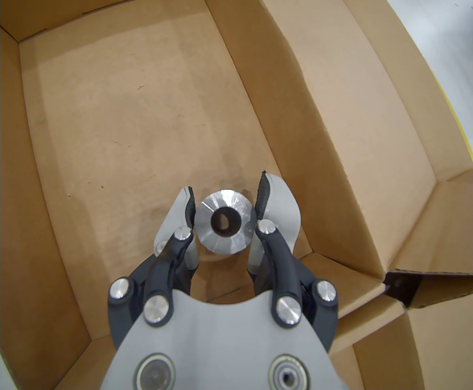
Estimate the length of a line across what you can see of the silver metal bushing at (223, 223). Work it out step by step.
Real size ≈ 3.9 cm
Endpoints: (219, 254), (229, 189)
Apparent size = √((229 − 219)² + (254 − 189)²) = 66 px
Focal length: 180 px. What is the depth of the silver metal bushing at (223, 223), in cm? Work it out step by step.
Distance from the camera = focal length × real size ÷ apparent size = 180 × 3.9 ÷ 66 = 10.6 cm
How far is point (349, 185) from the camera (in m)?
0.10
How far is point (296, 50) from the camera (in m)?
0.11
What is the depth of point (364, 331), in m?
0.09
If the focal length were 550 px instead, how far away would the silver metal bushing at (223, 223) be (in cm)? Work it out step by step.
Distance from the camera = focal length × real size ÷ apparent size = 550 × 3.9 ÷ 66 = 32.5 cm
